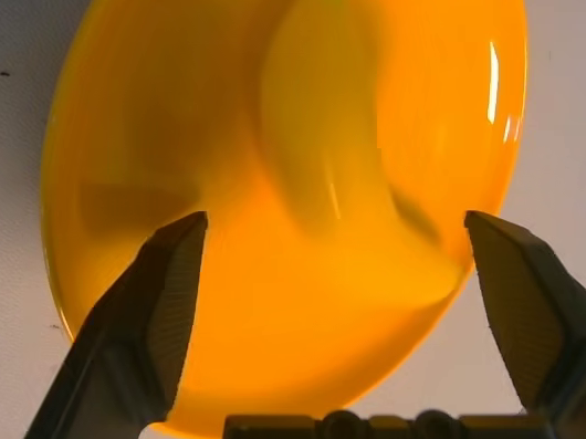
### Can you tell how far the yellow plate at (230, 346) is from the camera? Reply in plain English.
Maybe 16.2 cm.

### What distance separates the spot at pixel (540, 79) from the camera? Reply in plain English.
I'd estimate 22.5 cm.

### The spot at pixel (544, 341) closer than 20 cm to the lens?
yep

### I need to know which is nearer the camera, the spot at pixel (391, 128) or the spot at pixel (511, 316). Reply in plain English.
The closer one is the spot at pixel (511, 316).

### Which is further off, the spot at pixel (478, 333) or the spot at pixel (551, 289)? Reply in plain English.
The spot at pixel (478, 333), it's more distant.

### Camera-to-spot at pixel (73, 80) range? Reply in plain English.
Somewhere near 10.4 cm.

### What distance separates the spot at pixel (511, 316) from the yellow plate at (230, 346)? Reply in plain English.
I'd say 9.9 cm.

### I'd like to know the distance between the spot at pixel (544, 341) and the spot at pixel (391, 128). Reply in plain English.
That's roughly 10.2 cm.

